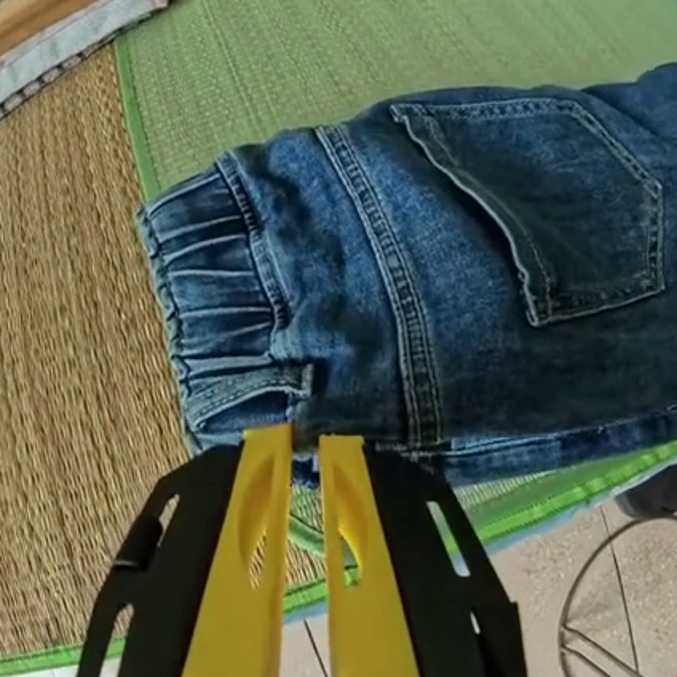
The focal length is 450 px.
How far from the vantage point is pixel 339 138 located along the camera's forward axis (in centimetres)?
35.5

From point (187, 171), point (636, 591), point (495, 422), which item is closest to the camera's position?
point (495, 422)

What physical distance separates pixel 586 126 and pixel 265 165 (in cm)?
30.9

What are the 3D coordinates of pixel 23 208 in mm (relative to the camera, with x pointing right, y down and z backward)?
(-384, -186, -479)

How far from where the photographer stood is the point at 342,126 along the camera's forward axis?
1.186ft

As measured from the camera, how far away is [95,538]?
0.345m

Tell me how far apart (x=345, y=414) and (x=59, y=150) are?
0.513 meters

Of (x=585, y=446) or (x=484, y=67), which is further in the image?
(x=484, y=67)

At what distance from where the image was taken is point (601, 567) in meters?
1.070

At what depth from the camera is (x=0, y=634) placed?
30.7 cm

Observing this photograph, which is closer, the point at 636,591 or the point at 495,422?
the point at 495,422

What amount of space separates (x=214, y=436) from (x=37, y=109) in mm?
599

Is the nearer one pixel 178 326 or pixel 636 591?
pixel 178 326

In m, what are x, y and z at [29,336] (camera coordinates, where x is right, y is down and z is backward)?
(-0.329, -0.019, -0.417)

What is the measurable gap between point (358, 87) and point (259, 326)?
0.350 meters

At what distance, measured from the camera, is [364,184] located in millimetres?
346

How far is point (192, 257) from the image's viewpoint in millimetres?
328

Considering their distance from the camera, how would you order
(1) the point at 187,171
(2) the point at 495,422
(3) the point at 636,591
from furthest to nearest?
1. (3) the point at 636,591
2. (1) the point at 187,171
3. (2) the point at 495,422

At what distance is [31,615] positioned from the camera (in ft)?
1.041

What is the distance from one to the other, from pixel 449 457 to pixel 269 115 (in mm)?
416

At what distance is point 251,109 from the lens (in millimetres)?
497

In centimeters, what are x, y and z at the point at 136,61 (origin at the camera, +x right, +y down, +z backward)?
(-26.5, -40.6, -54.6)

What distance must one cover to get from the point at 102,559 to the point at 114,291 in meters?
0.265
